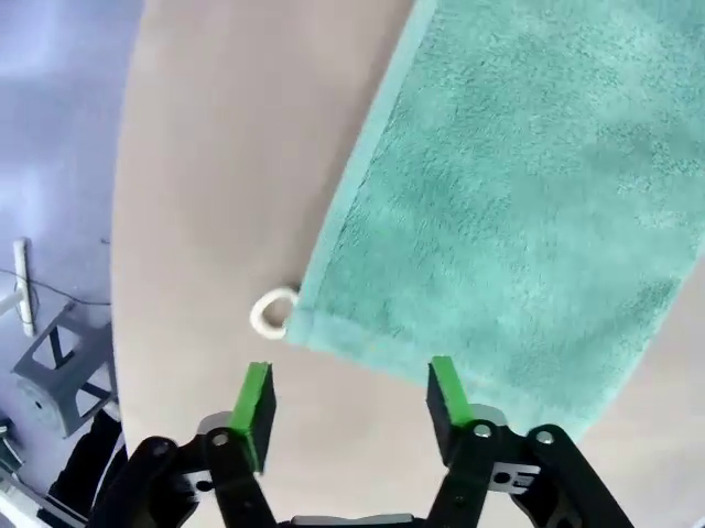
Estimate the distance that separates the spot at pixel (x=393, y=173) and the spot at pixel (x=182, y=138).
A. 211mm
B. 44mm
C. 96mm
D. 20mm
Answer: C
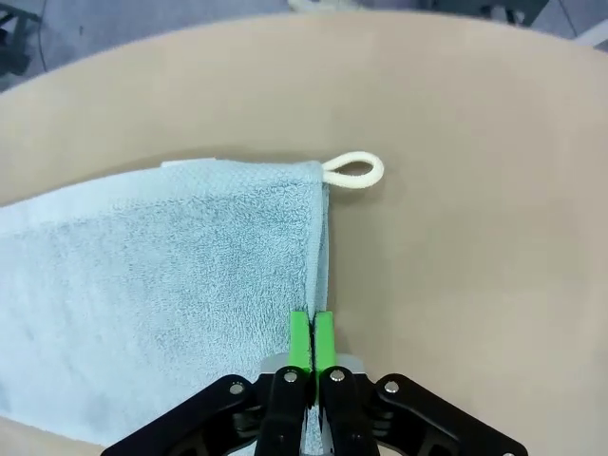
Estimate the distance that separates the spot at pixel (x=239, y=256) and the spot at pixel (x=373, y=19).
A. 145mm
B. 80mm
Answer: A
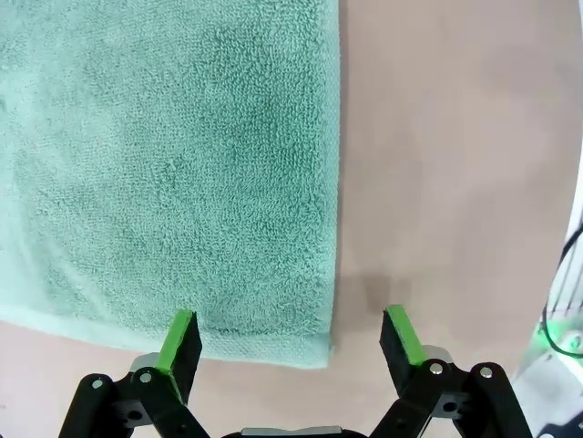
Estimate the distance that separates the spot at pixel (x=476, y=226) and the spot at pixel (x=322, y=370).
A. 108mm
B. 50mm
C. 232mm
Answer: A
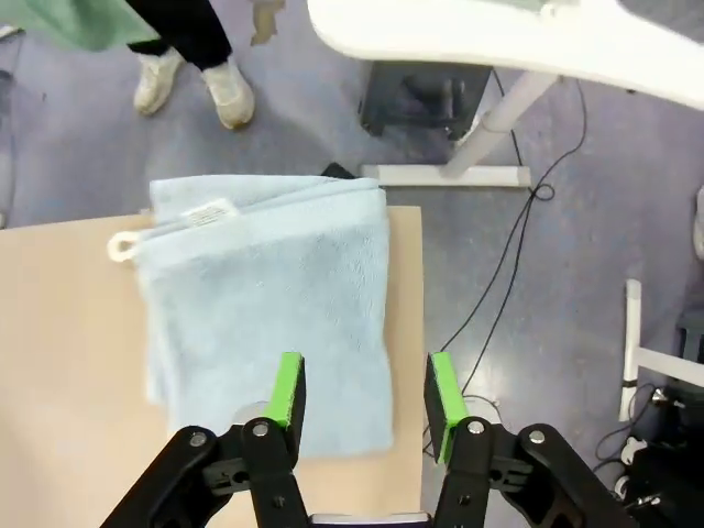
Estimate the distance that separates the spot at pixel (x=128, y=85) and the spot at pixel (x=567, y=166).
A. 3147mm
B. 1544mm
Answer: B
